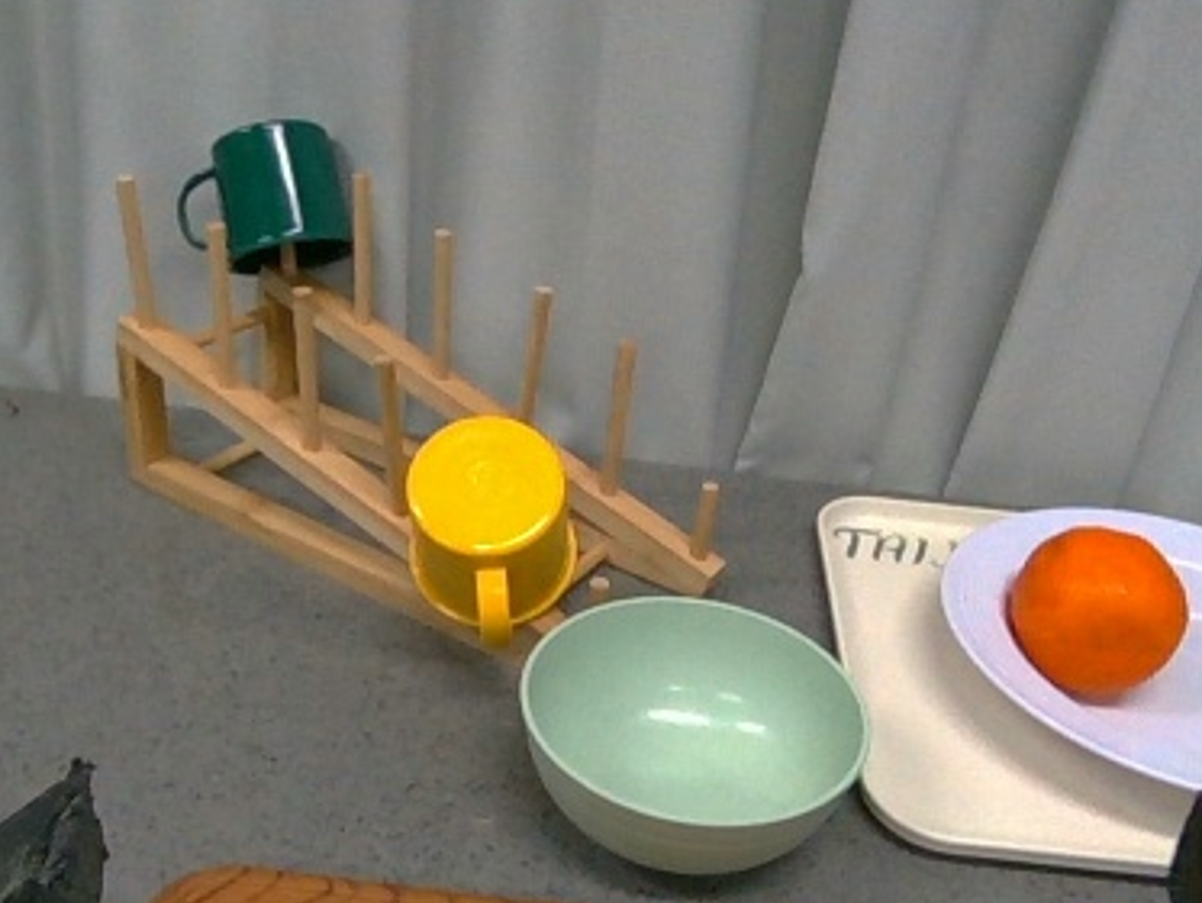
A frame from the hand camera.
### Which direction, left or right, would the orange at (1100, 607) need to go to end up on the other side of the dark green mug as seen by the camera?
left

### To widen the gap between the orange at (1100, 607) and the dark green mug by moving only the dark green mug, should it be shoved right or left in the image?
left

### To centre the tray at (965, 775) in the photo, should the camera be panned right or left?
right

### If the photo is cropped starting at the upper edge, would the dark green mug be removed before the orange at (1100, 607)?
yes

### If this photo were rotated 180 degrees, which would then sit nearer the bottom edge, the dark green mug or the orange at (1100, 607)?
the dark green mug

